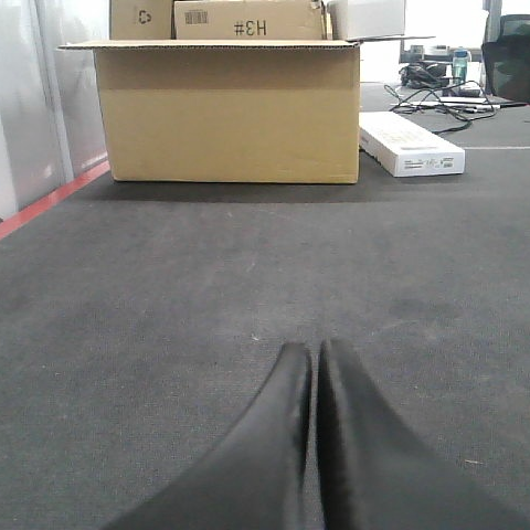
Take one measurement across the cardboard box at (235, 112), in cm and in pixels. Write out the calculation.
Physical size ≈ 43.6 cm
Edges: (102, 112), (358, 112)
Size in the image = 358 − 102 = 256 px
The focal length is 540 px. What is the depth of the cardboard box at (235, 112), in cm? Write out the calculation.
Distance from the camera = focal length × physical size / size in the image = 540 × 43.6 / 256 = 92.0 cm
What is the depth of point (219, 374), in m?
0.43
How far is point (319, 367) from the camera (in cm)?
11.5
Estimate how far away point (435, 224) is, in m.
0.77
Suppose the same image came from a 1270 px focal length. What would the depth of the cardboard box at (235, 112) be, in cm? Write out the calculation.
Distance from the camera = focal length × physical size / size in the image = 1270 × 43.6 / 256 = 216.3 cm
